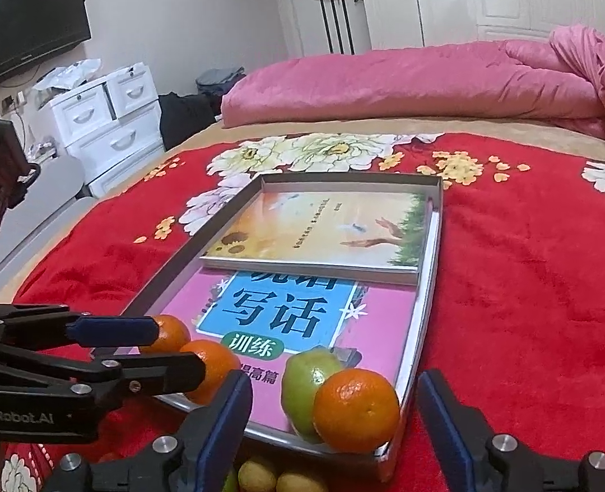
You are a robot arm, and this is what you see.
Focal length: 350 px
For the point at (166,242) and the point at (296,237), which is farther from the camera? -> The point at (166,242) lies farther out.
What's the depth of the point at (167,26) in this frame? -> Roughly 182.6 centimetres.
Give the depth of the point at (237,5) relative to the camera. -> The camera is 234.5 centimetres from the point at (237,5).
In terms of distance from the camera, by what margin does the point at (293,242) exceed the point at (97,325)? -> The point at (293,242) sits 14.8 centimetres further back.
i need the depth for the point at (85,375) -> I'd say 10.5 centimetres.
